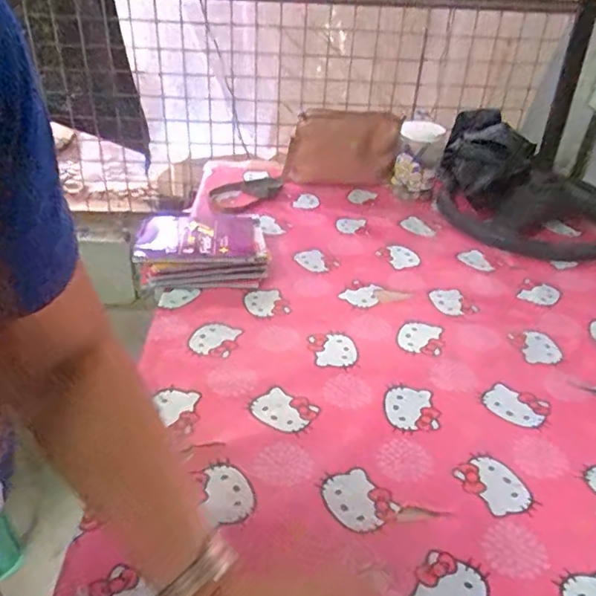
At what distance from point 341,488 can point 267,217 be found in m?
0.634

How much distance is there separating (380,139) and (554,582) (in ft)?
3.179

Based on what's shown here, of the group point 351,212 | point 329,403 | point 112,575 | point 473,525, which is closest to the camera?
point 112,575

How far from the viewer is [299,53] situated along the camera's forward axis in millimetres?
1269

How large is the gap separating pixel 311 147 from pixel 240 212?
0.329m

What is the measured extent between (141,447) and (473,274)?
76.0cm

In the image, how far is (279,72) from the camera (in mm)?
1292

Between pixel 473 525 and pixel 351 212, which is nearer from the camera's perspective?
pixel 473 525

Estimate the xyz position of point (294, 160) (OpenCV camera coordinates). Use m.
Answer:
(-0.008, -0.322, 1.319)

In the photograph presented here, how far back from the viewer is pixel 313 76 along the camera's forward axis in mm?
1294

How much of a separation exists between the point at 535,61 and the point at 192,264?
0.911 m

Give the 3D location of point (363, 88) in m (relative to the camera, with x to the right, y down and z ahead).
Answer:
(0.150, -0.482, 1.295)

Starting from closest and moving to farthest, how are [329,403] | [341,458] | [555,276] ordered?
[341,458] → [329,403] → [555,276]

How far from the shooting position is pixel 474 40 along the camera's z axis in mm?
1314

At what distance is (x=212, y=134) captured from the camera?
53.43 inches

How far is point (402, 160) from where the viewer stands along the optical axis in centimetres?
125.7

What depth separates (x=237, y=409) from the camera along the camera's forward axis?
0.737 meters

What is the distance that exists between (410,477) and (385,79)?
0.948 meters

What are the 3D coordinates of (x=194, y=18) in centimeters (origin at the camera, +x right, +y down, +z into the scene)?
(-23.1, -62.1, 125.1)

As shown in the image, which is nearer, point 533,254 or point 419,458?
point 419,458

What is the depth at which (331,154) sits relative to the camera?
51.69 inches

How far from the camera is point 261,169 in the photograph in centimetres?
135.3

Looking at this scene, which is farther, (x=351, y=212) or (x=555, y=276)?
(x=351, y=212)
